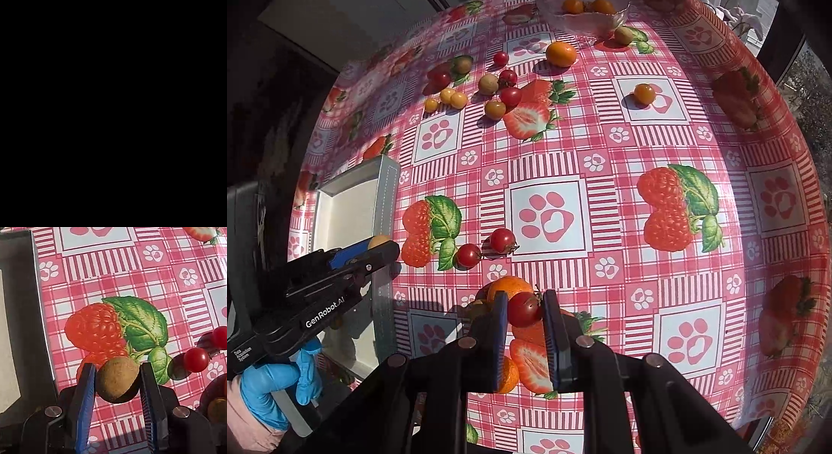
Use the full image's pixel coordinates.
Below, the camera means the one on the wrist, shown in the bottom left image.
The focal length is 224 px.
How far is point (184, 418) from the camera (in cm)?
7.5
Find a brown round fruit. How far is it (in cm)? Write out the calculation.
Pixel: (118, 380)
Edge pixels: (117, 356), (117, 403)
Size in pixels = 403 - 356 = 47 px
Actual size ~ 2.5 cm
Distance = focal length * actual size / size in pixels = 224 * 2.5 / 47 = 11.9 cm
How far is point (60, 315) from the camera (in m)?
0.181
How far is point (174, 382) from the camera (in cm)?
18.3
